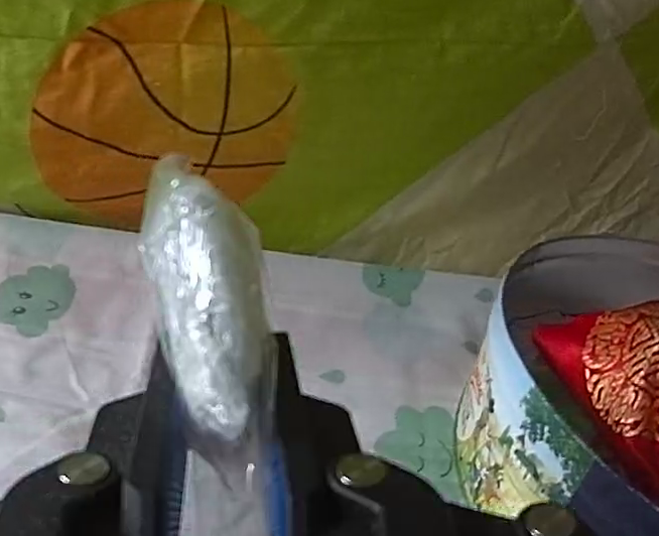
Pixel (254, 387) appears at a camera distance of 0.09 m.
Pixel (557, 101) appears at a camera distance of 0.35 m.
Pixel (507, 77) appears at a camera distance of 0.33 m.
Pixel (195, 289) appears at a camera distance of 0.09 m.
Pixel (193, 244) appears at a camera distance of 0.09 m.
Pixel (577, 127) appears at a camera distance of 0.37 m.
